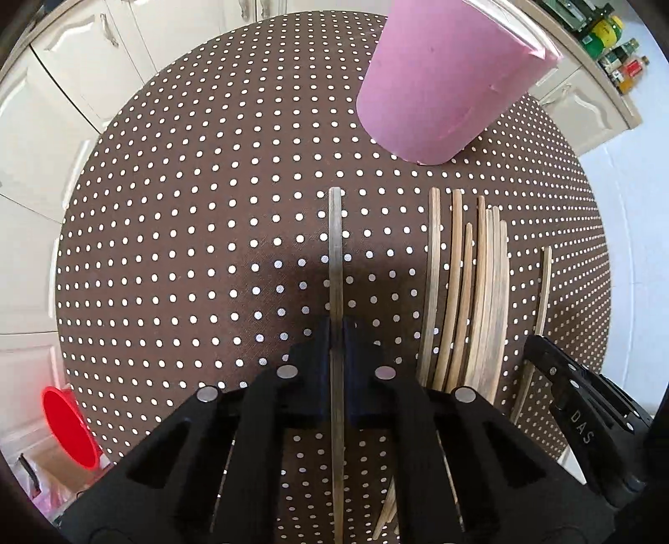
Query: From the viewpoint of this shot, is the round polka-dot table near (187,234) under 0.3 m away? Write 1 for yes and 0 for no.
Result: 1
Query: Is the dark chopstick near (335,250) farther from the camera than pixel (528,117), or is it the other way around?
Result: pixel (528,117)
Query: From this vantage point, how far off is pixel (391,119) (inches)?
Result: 4.6 in
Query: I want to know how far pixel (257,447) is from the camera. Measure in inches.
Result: 1.8 in
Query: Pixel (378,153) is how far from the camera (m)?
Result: 0.138 m
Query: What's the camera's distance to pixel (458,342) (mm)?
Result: 127 mm
